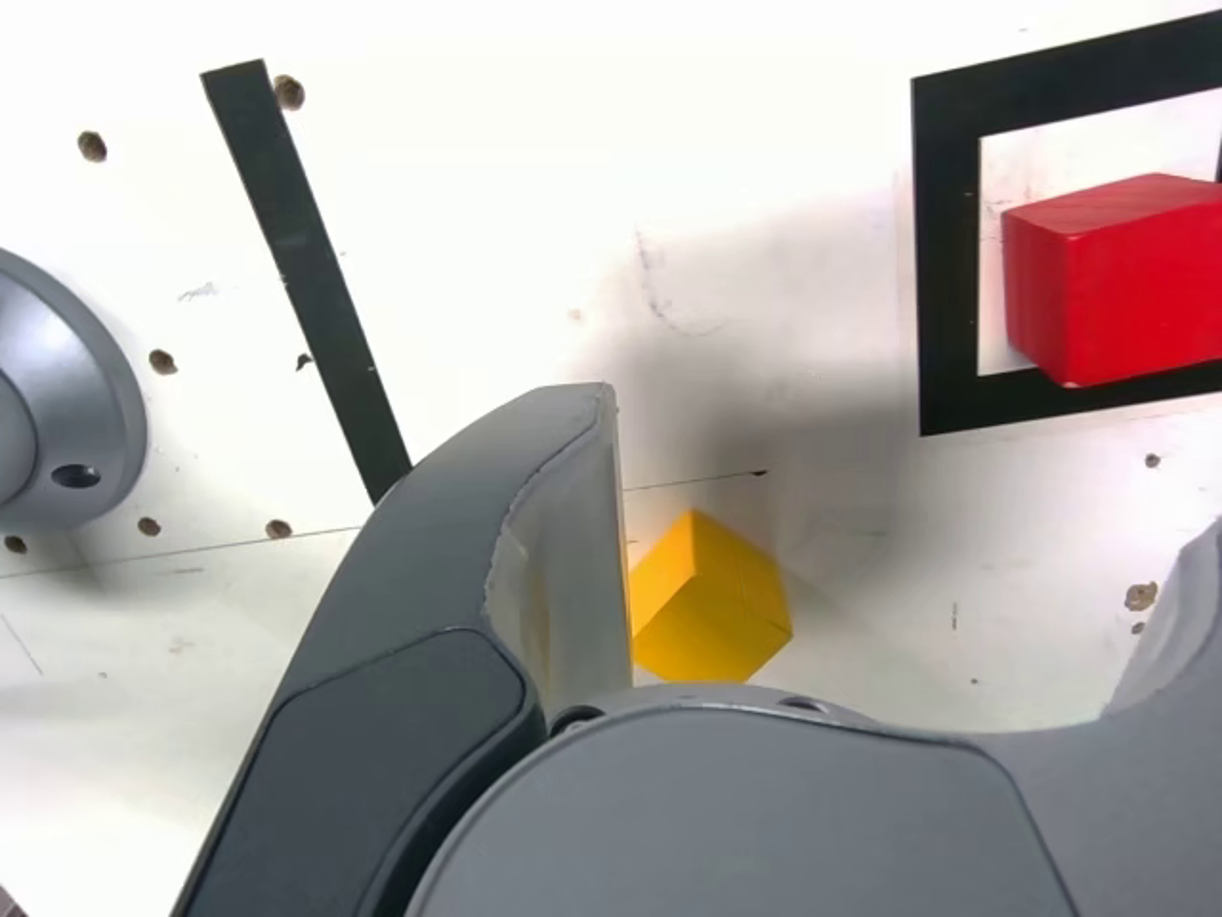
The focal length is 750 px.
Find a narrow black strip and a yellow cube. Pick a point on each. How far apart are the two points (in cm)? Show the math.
Narrow black strip: at (243, 106), depth: about 21.1 cm
Yellow cube: at (707, 593), depth: about 22.7 cm
Gap in the image plane: about 19.5 cm
Depth gap = 22.7 - 21.1 = 1.6 cm
Straight-line distance = sqrt(gap in the image plane^2 + depth gap^2) = sqrt(19.5^2 + 1.6^2) = 19.6 cm
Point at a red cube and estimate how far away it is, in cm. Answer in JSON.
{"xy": [1114, 266], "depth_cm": 17.6}
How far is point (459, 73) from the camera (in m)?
0.204
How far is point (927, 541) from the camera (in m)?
0.260
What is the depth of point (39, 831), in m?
0.370
